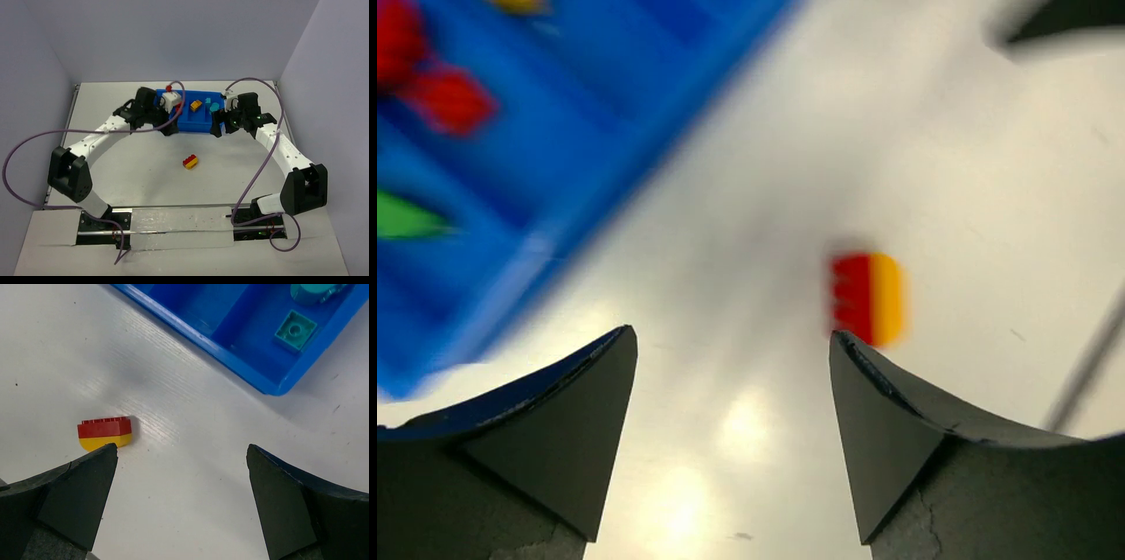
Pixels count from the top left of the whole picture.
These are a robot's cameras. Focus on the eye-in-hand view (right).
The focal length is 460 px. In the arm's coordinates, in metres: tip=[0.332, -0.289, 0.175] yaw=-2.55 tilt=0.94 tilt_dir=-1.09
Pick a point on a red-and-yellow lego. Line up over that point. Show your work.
Red-and-yellow lego: at (868, 300)
Where the gripper would land: (707, 319)
Offset right in the image ≈ 0.102 m
Offset up in the image ≈ 0.014 m
Image right, in the arm's axes = (cos(yaw), sin(yaw)) = (cos(-2.55), sin(-2.55)) = (-0.830, -0.558)
Image up, in the arm's axes = (-sin(yaw), cos(yaw)) = (0.558, -0.830)
Move = offset right * image right + offset up * image up = 0.102 * (-0.830, -0.558) + 0.014 * (0.558, -0.830) = (-0.077, -0.069) m
New position = tip + move = (0.332, -0.289) + (-0.077, -0.069) = (0.255, -0.358) m
Length of the move = sqrt((-0.077)^2 + (-0.069)^2) = 0.103 m
Lined up already (within 0.02 m)? 0.103 >= 0.02, so no
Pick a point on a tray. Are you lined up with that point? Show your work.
Tray: at (552, 175)
Where the gripper would land: (707, 319)
Offset right in the image ≈ -0.102 m
Offset up in the image ≈ 0.094 m
Image right, in the arm's axes = (cos(yaw), sin(yaw)) = (cos(-2.55), sin(-2.55)) = (-0.830, -0.558)
Image up, in the arm's axes = (-sin(yaw), cos(yaw)) = (0.558, -0.830)
Move = offset right * image right + offset up * image up = -0.102 * (-0.830, -0.558) + 0.094 * (0.558, -0.830) = (0.137, -0.021) m
New position = tip + move = (0.332, -0.289) + (0.137, -0.021) = (0.469, -0.310) m
Length of the move = sqrt(0.137^2 + (-0.021)^2) = 0.139 m
Lined up (within 0.02 m)? 0.139 >= 0.02, so no
